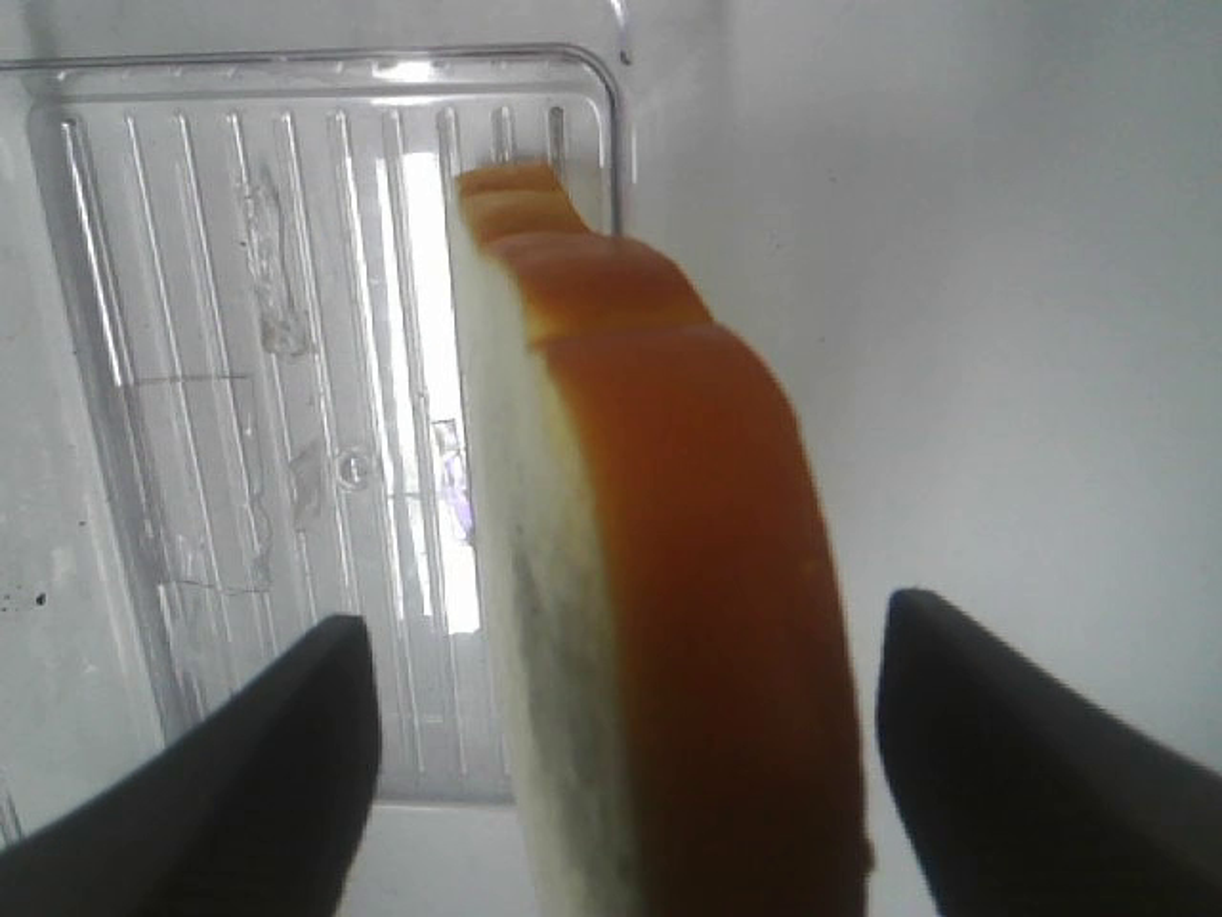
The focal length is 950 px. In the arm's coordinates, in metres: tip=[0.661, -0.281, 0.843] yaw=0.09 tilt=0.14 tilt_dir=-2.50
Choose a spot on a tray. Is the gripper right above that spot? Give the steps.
Tray: pixel (231, 383)
Going straight down, the gripper lands at: (656, 382)
Offset right in the picture ≈ -0.095 m
Offset up in the picture ≈ -0.004 m
Picture right, in the arm's axes = (cos(yaw), sin(yaw)) = (cos(0.09), sin(0.09)) = (0.996, 0.090)
Picture up, in the arm's axes = (-sin(yaw), cos(yaw)) = (-0.090, 0.996)
Move = offset right × picture right + offset up × picture up = -0.095 × (0.996, 0.090) + (-0.004) × (-0.090, 0.996) = (-0.094, -0.013) m
Target = tip + move = (0.661, -0.281) + (-0.094, -0.013) = (0.567, -0.294) m
Distance to move = √((-0.094)² + (-0.013)²) = 0.095 m
Lined up (within 0.02 m)? 0.095 ≥ 0.02, so no
